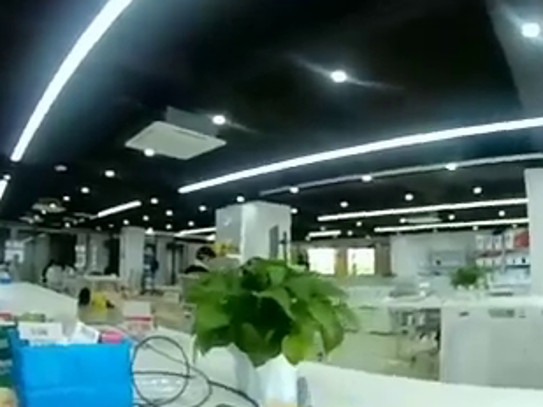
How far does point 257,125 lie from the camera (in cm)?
413.0

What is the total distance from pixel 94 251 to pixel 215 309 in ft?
17.525

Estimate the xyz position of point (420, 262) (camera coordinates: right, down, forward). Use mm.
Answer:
(1870, 731, 4384)

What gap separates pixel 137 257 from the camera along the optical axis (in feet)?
16.515

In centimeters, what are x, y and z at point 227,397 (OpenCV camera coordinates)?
(-10.8, 41.6, 73.0)

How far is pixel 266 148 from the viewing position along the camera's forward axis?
4.642 metres

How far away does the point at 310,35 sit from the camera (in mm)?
2718

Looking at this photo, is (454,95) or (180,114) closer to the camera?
(454,95)

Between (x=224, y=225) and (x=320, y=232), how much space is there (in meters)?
1.231

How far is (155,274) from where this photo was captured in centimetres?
486.0

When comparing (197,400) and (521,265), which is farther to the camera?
(521,265)

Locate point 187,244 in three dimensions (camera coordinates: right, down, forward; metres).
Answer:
(-1.140, 0.535, 4.912)

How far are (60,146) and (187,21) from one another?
3.059m

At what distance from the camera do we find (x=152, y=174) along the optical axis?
516.0cm

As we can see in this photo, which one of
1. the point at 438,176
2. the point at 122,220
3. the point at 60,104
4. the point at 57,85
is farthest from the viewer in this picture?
the point at 122,220

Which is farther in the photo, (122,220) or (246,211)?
(122,220)

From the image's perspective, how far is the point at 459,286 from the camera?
325.6cm

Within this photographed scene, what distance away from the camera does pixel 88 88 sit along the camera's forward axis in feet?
11.240

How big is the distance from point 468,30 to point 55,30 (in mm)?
3258

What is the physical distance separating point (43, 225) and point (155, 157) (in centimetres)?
240.7

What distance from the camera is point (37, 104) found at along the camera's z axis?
3220mm

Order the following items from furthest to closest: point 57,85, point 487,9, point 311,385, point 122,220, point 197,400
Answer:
point 122,220
point 57,85
point 487,9
point 311,385
point 197,400

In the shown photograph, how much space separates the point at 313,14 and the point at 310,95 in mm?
1066
